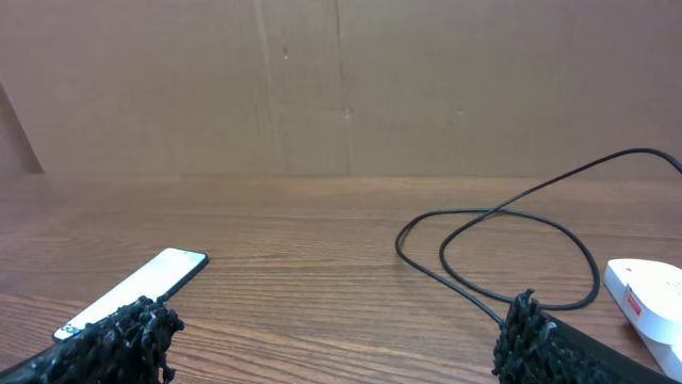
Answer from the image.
Estimate from the photo: is the white adapter at (x=643, y=282) more than 20 centimetres from the gripper's fingertips in a straight line?
yep

To widen the gripper's gap from the phone at (x=162, y=276), is a move to the left or to the right needed?
right

Would the gripper fingertips overshoot the phone at (x=162, y=276) given a forward move of 50 centimetres?
yep

